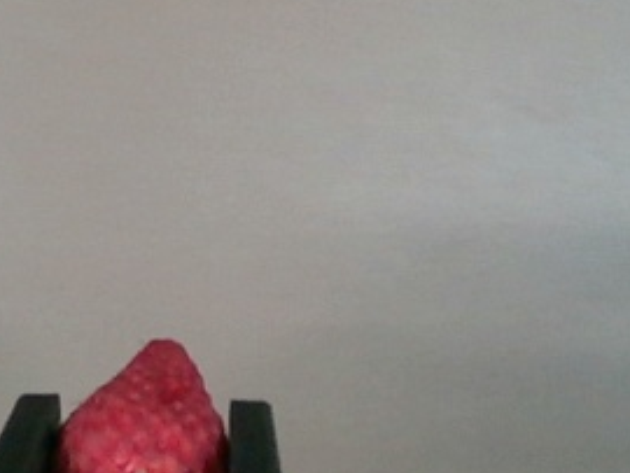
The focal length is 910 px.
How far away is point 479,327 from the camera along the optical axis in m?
0.359

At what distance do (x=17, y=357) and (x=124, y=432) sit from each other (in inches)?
7.97

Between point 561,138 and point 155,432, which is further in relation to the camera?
point 561,138

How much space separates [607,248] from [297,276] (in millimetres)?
122

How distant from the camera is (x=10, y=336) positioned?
1.057 ft

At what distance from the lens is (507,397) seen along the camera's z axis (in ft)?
1.188

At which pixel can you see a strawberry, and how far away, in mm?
(141, 455), 135 mm

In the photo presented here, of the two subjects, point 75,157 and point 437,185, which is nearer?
point 75,157

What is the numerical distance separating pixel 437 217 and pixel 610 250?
7.0 centimetres

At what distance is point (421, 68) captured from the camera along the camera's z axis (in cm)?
35.1

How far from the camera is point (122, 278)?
33.0cm

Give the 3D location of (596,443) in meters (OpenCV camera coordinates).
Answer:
(0.106, 0.078, 0.370)

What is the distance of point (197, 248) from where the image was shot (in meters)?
0.335

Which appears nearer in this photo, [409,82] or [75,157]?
[75,157]

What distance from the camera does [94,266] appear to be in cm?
32.8

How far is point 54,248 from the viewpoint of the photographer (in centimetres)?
32.5

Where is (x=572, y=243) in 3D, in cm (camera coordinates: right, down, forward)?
(9.8, 0.2, 36.6)
